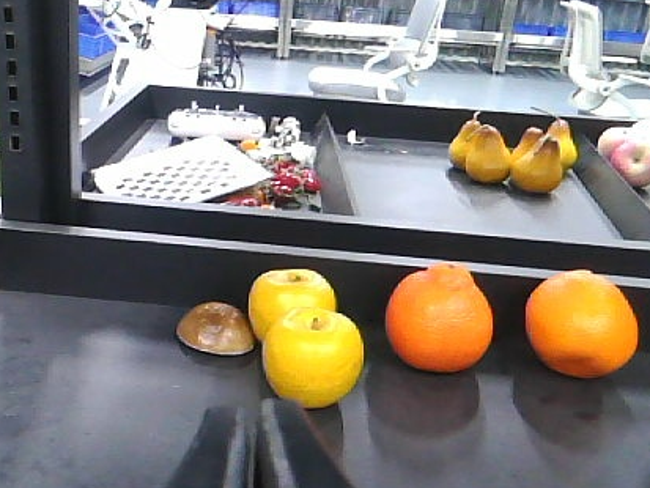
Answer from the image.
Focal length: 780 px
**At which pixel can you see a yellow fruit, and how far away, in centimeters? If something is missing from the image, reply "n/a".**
column 312, row 354, 65.5 cm

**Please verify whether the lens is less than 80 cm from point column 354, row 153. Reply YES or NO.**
NO.

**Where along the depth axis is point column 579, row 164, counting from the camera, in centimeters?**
147.7 cm.

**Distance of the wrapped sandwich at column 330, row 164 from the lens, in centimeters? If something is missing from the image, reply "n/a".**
n/a

